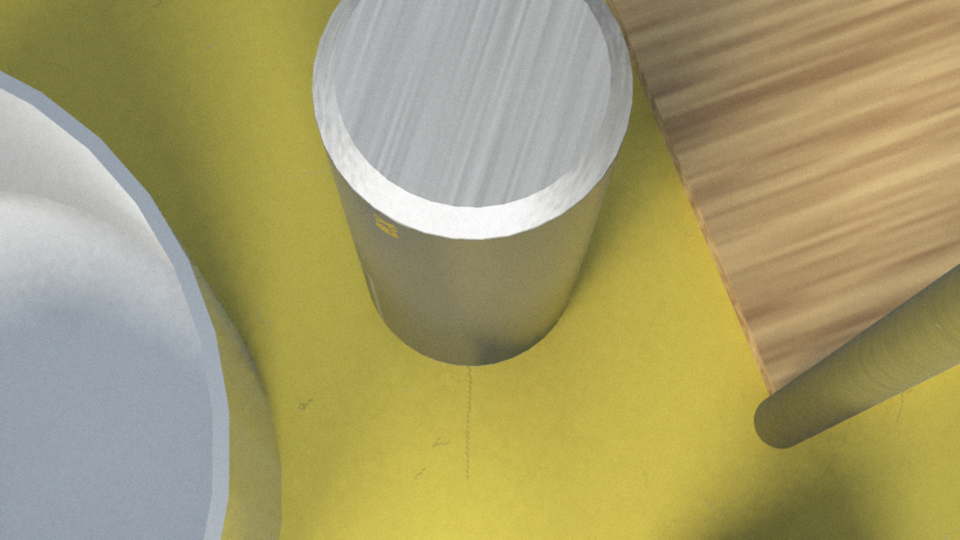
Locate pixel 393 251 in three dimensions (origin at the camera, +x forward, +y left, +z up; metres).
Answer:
(0.256, 0.015, 0.003)

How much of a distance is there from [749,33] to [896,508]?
125 millimetres

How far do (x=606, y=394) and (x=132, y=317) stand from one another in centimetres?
11.9

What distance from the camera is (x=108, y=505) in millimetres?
346

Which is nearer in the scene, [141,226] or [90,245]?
[141,226]

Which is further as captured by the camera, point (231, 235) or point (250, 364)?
point (231, 235)

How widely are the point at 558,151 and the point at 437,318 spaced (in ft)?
0.256

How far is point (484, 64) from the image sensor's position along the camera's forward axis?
0.768ft

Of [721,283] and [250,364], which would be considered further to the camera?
[721,283]

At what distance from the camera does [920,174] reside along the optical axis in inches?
14.30

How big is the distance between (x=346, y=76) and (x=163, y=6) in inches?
6.42

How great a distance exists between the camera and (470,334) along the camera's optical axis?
313 millimetres

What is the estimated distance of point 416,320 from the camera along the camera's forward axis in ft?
1.021

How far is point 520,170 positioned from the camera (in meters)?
0.230

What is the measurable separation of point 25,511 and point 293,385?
0.231 feet

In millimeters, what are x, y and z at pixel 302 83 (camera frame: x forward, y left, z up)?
(375, 46, 49)

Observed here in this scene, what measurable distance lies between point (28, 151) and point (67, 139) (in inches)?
1.76

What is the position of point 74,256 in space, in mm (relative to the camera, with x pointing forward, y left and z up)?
(359, 101, 3)

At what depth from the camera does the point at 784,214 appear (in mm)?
361

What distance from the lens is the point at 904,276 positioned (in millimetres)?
357

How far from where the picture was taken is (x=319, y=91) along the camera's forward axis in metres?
0.235
